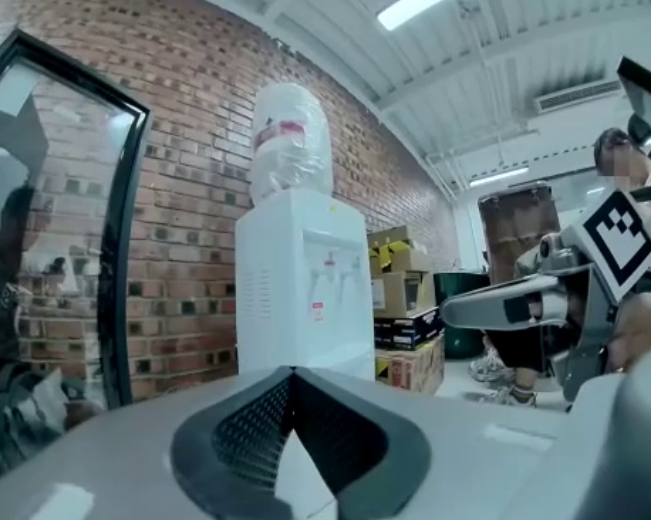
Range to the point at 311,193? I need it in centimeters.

49.0cm

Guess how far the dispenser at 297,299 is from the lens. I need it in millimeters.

425mm

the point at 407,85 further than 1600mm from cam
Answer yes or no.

Yes

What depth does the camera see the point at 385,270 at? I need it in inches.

43.1in

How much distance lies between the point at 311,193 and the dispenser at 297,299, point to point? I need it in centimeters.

24.5cm

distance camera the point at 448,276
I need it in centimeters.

146.1cm

